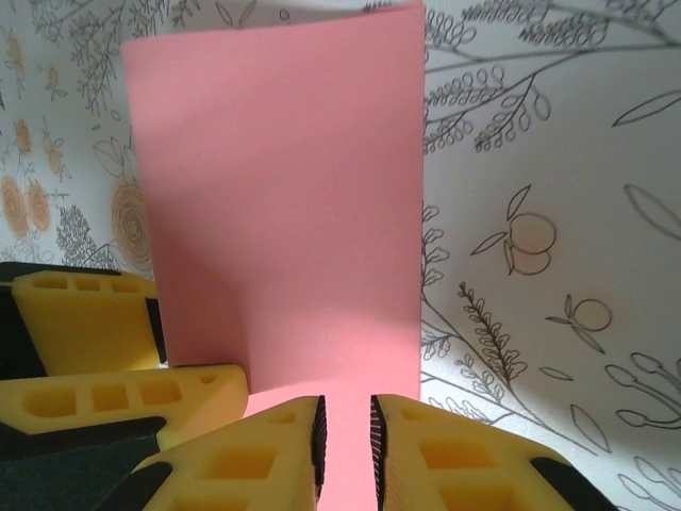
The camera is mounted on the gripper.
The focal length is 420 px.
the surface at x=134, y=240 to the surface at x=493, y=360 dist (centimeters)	16
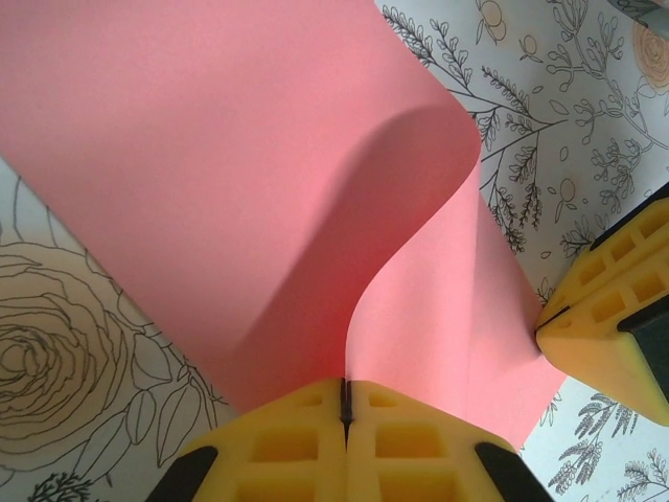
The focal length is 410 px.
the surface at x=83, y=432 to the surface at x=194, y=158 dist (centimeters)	6
